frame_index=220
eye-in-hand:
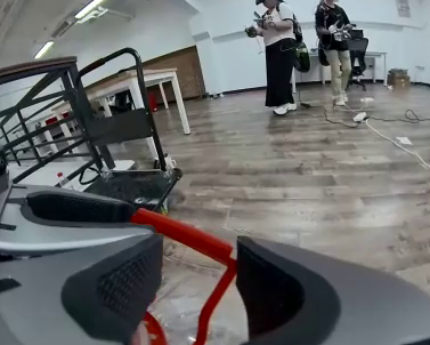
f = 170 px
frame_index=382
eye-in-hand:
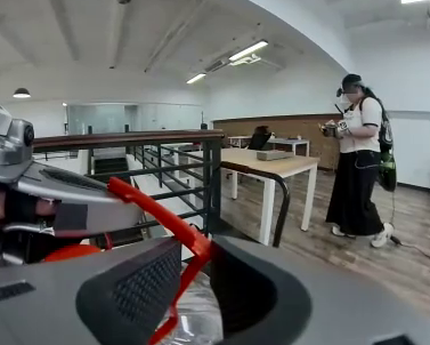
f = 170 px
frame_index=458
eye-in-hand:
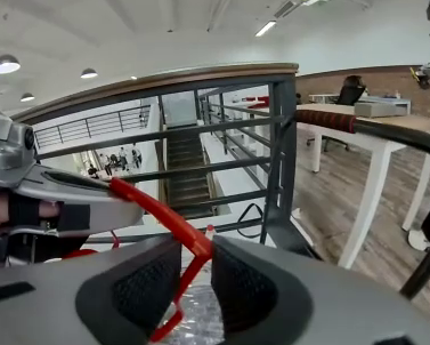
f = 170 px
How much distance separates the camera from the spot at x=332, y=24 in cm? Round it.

296 cm

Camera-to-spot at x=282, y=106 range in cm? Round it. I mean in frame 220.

198 cm

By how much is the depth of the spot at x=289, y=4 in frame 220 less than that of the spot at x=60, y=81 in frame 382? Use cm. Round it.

139 cm

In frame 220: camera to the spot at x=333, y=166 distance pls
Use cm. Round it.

97 cm

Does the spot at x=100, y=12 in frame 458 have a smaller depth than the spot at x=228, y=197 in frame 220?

nope

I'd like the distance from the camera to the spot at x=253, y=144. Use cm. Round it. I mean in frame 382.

303 cm

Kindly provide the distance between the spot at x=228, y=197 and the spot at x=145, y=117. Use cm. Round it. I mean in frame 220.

58 cm

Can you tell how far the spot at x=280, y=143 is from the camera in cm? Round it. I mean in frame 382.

438 cm

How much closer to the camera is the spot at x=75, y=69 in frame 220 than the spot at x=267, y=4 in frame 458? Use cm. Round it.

239 cm

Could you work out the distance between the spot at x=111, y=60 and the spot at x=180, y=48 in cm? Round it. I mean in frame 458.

257 cm

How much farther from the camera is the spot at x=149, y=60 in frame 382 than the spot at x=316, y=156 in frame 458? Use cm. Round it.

286 cm

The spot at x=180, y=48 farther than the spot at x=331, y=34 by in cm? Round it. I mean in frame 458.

175 cm

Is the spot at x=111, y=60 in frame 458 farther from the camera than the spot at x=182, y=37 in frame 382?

yep

